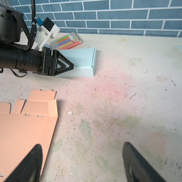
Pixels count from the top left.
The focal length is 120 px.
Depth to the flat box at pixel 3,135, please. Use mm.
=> 353
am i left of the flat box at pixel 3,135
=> nope
